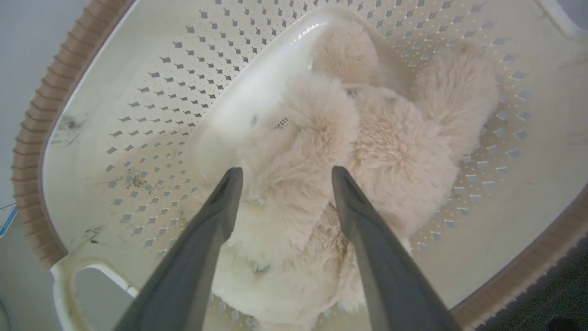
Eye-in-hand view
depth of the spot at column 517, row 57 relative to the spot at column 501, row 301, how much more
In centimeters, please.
2.0 centimeters
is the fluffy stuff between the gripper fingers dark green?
No, the fluffy stuff is a pale cream-pink colour.
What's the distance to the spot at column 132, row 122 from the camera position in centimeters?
17.2 centimeters
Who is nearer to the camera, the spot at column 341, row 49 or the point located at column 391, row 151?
The point located at column 391, row 151
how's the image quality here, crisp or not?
a bit hazy and soft, low contrast
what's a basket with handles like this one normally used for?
holding and carrying laundry
